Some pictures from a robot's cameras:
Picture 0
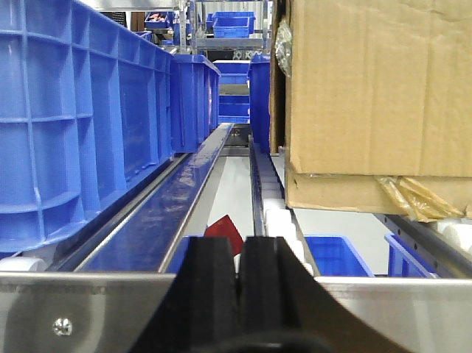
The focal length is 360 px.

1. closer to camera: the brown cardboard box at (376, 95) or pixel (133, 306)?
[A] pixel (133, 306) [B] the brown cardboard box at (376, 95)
[A] pixel (133, 306)
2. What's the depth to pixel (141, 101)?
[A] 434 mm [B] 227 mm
[A] 434 mm
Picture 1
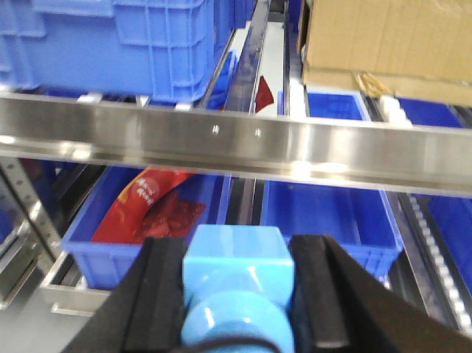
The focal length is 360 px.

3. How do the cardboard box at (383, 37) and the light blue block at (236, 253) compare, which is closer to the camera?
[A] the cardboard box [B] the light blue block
[B] the light blue block
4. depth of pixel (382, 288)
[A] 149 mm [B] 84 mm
[B] 84 mm
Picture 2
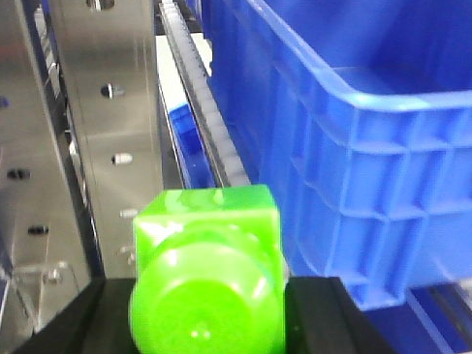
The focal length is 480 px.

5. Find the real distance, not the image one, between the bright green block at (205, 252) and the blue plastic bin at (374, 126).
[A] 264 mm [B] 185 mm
[B] 185 mm
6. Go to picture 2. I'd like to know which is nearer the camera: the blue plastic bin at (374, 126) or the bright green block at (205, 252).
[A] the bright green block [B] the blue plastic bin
[A] the bright green block
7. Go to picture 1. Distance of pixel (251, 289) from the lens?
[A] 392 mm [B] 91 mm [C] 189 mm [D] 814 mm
[B] 91 mm
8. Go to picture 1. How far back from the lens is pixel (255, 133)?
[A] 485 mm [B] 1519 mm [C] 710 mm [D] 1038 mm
[A] 485 mm
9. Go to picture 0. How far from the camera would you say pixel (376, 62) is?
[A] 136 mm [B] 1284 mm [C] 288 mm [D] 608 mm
[C] 288 mm
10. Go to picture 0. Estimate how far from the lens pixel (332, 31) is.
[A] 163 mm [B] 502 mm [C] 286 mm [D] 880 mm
[C] 286 mm
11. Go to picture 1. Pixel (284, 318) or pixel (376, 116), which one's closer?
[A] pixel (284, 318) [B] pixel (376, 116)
[A] pixel (284, 318)
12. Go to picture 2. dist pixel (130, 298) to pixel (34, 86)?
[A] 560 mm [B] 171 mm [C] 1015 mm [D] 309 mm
[B] 171 mm
